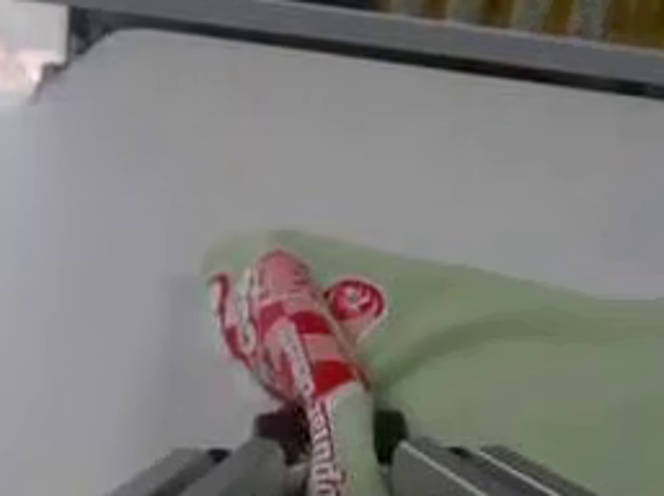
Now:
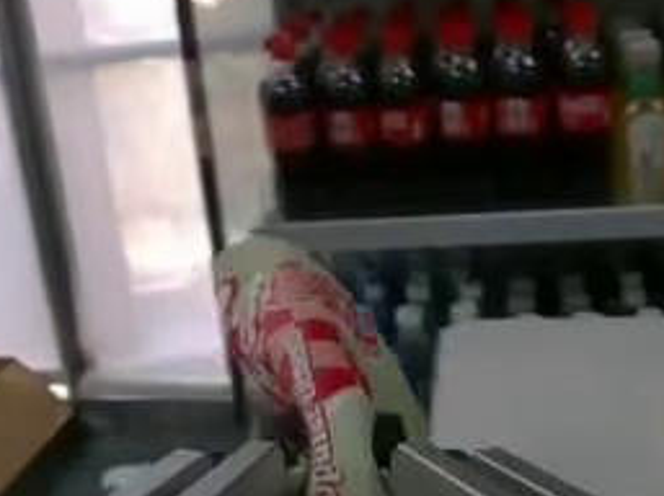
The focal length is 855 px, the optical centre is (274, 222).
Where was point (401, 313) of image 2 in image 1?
hidden
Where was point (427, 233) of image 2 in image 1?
[182, 4]
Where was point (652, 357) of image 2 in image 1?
[307, 80]
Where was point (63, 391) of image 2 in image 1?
out of view
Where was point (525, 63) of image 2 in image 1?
out of view
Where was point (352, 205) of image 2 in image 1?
out of view
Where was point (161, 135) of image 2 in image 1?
out of view
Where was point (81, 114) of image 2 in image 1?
out of view
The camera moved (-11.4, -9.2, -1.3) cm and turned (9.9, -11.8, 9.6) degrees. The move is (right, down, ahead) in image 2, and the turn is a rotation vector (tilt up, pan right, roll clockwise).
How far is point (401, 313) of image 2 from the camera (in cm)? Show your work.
Match in image 1: hidden, so can't triangulate
Depth by eye ≈ 112.3 cm
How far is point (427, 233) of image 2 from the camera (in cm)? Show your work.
Match in image 1: (182, 4)
Lens distortion: small
Corrected for the turn = (182, 4) rotated by (-9.9, 11.8, -9.6) degrees = (337, 160)
Parallax in x = 337 − 427 = -90 px
Pixels from centre = 337 − 274 = 63 px
Depth = (focal length × move right − pixels from centre × move ahead) / parallax = (855 × (-11.4) − 63 × (-1.3)) / (-90) = (-9747 − (-81.9)) / (-90) = -9665.1 / (-90) = 107.4 cm
